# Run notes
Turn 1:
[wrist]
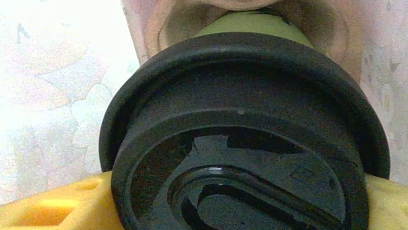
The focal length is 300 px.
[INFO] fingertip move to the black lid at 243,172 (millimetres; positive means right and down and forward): (1, -19, -14)
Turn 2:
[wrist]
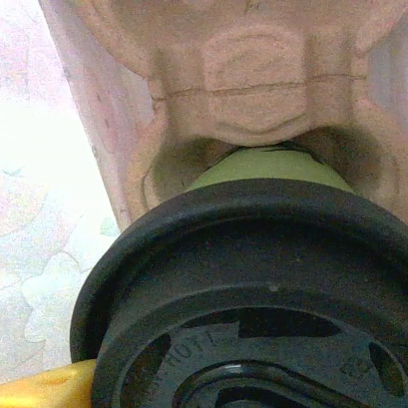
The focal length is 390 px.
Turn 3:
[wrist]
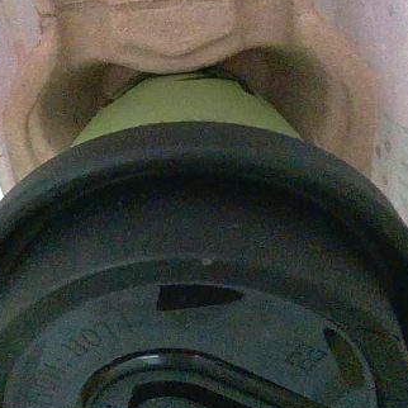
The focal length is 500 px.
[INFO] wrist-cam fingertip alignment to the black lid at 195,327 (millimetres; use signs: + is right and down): (4, -20)
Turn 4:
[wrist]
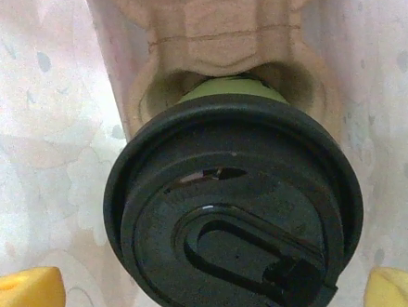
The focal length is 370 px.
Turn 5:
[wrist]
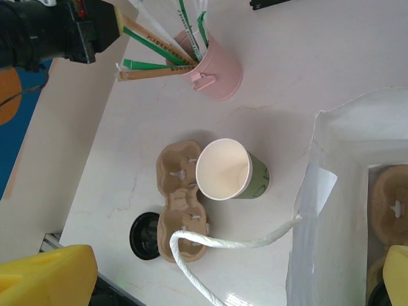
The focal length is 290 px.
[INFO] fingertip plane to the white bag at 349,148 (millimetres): 180
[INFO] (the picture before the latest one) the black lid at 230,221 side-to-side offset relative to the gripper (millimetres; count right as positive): 5
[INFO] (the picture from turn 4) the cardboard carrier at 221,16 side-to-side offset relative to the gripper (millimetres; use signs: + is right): 3
